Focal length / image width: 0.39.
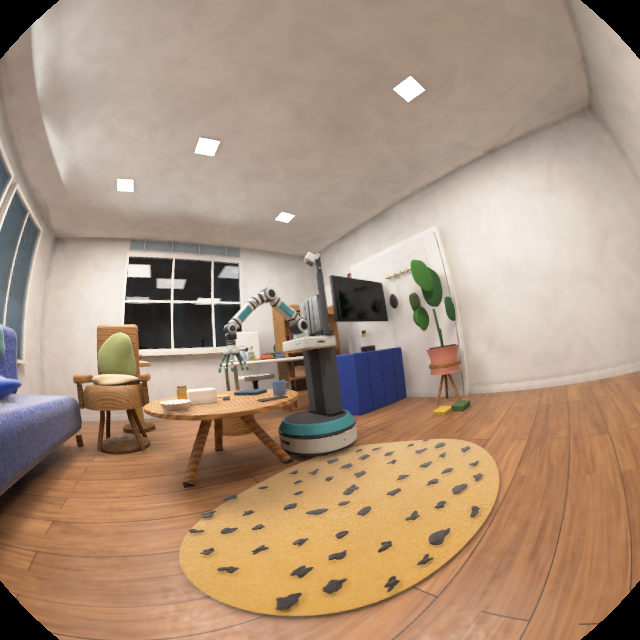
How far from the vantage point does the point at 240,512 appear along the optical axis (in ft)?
2.825

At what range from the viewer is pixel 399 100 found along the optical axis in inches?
63.49

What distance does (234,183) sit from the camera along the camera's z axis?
8.679 ft

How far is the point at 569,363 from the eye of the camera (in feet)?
5.289

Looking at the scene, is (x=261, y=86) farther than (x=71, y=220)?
No

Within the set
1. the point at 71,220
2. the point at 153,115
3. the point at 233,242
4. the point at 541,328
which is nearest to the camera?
the point at 153,115

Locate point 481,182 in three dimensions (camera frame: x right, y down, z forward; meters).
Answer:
(2.033, -1.731, 2.333)

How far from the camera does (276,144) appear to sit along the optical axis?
2138 mm

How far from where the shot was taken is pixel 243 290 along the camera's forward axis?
4284 millimetres

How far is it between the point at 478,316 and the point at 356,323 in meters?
2.112

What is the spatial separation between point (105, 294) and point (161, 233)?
1.344 m

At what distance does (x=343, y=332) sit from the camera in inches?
170.44

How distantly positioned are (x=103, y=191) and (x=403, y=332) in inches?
175.48

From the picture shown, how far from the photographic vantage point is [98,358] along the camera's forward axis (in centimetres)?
175.8

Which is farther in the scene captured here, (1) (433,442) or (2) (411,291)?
(2) (411,291)

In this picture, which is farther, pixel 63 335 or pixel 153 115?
pixel 63 335

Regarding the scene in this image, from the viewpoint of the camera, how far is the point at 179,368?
3.378 meters

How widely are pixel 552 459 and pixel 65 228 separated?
5.734 metres

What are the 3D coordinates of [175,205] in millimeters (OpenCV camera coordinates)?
(-1980, -1569, 2760)

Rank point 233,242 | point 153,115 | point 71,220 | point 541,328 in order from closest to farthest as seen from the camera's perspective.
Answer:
point 153,115 < point 541,328 < point 71,220 < point 233,242

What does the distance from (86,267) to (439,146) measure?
527.0cm

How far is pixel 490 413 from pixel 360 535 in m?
1.690

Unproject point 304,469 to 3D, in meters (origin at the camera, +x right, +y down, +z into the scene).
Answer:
(-0.096, 0.930, 1.354)
